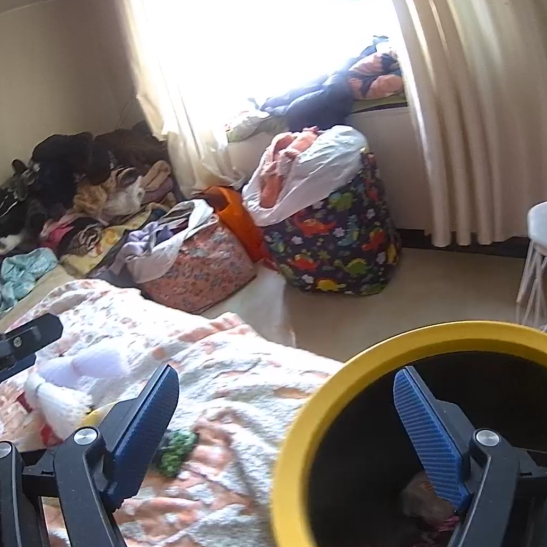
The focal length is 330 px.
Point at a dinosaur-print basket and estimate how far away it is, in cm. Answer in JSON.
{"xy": [340, 244], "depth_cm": 108.2}
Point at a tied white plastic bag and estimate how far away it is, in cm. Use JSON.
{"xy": [331, 161], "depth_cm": 96.1}
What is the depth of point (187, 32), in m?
1.259
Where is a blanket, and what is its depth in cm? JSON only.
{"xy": [196, 531], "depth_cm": 18.4}
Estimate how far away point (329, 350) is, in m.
1.029
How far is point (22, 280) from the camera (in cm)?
101.7
